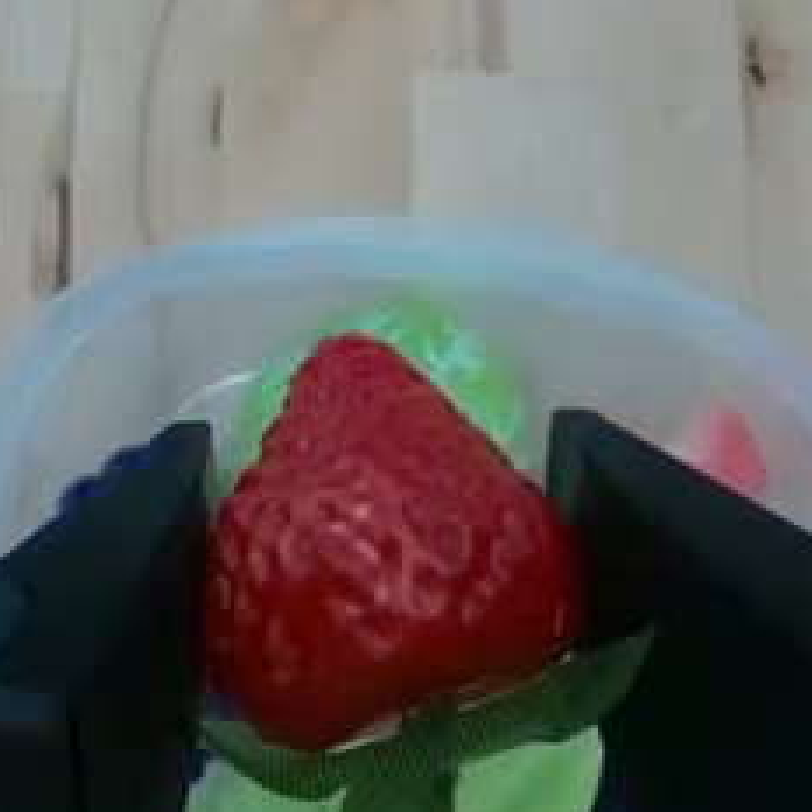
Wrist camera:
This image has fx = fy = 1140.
<question>Please work out how wide the strawberry at pixel <390, 607> is. Roughly is fine. Spell it out.</question>
<answer>Three centimetres</answer>
<question>Distance of the strawberry at pixel <390, 607> from the lens? Roughly is fine. Spell it out.</question>
<answer>Eight centimetres</answer>
